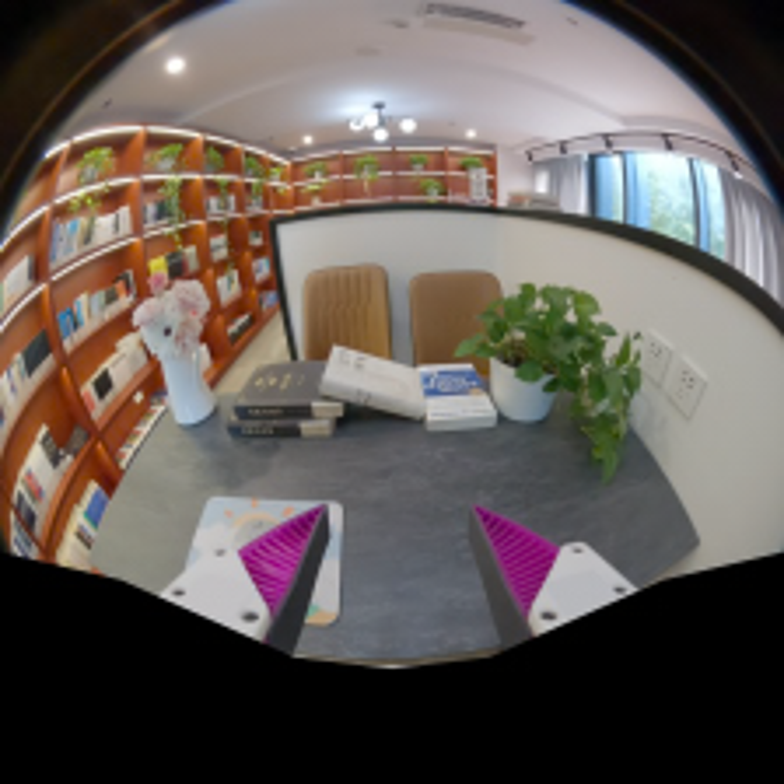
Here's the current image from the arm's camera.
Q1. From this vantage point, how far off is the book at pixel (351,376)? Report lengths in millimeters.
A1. 597 millimeters

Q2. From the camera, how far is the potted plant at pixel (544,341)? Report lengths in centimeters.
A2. 41.0 centimeters

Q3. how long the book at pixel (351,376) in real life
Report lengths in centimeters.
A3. 20.4 centimeters

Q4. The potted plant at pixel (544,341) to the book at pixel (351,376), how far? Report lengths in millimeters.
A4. 360 millimeters

